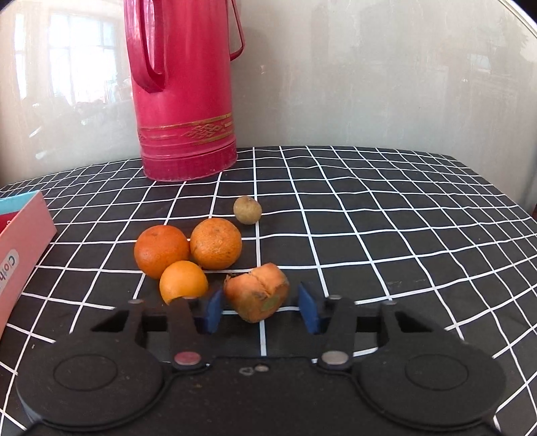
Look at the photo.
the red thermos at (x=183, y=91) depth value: 26.1 centimetres
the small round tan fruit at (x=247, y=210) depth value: 22.4 centimetres
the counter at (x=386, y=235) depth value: 22.0 centimetres
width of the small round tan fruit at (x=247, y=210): 2.8 centimetres
